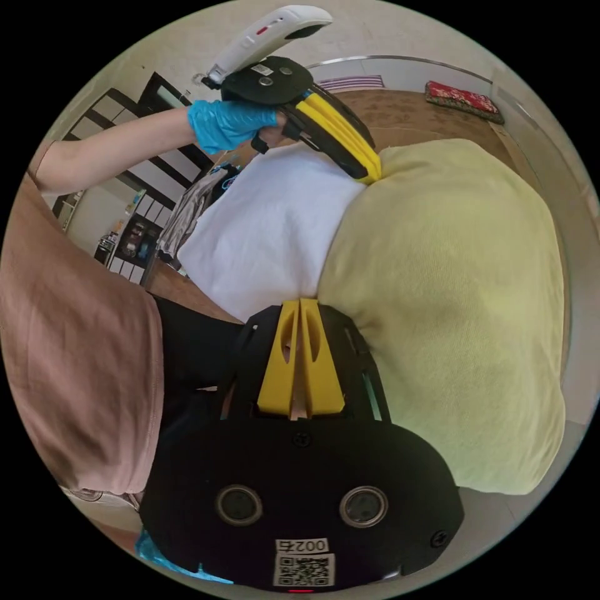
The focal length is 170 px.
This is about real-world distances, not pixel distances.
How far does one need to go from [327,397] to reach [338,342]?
2.9 centimetres

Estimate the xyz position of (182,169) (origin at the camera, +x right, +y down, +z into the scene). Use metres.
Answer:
(-2.526, -2.773, 2.499)

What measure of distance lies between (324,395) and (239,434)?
1.37 inches

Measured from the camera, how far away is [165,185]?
7.888 feet

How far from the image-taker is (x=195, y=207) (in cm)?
92.7

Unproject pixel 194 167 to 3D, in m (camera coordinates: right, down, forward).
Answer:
(-2.356, -2.939, 2.691)

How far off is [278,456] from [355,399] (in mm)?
36

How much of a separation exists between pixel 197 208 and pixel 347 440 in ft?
4.301

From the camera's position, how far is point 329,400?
0.201 ft

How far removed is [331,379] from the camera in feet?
0.224

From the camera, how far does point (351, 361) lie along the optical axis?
7.5 cm

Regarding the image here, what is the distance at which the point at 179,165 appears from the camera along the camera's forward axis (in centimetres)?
241.0

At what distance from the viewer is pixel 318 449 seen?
0.042m

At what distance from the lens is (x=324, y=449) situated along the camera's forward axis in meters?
0.042

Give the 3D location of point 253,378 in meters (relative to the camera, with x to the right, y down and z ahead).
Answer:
(-0.021, 0.032, 0.067)

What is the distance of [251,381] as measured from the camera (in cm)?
6.6

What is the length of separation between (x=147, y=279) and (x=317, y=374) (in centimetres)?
426.4

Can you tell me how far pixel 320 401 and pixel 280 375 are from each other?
0.020 meters
